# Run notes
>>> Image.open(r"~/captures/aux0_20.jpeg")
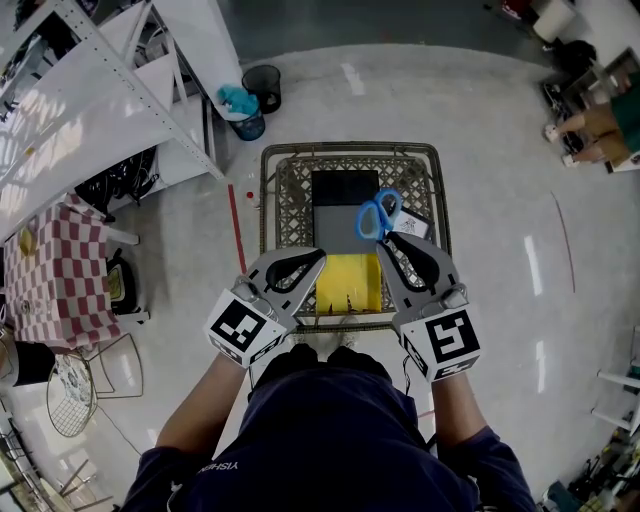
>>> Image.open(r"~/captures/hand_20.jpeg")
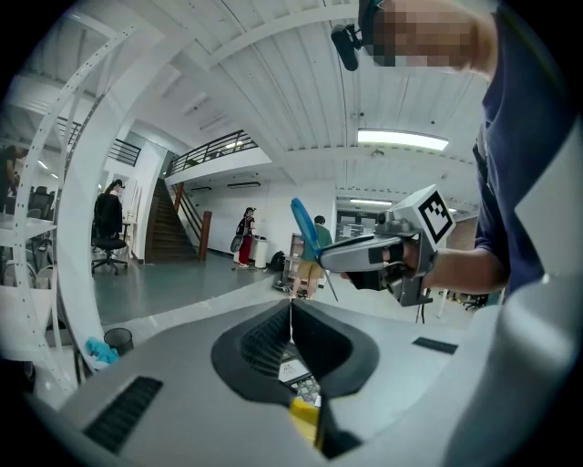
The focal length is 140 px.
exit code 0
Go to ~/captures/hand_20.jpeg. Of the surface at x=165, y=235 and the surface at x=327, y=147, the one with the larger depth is the surface at x=165, y=235.
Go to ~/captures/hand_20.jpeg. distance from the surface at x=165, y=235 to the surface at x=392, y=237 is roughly 4.12 m
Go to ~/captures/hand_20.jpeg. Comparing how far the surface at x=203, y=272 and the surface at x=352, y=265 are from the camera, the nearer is the surface at x=352, y=265.
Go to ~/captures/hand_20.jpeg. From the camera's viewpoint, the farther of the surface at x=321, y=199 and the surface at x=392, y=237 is the surface at x=321, y=199.
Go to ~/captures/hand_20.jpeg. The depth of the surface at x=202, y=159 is 4.01 m.
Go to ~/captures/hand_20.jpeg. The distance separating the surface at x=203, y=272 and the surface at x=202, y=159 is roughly 3.97 m.
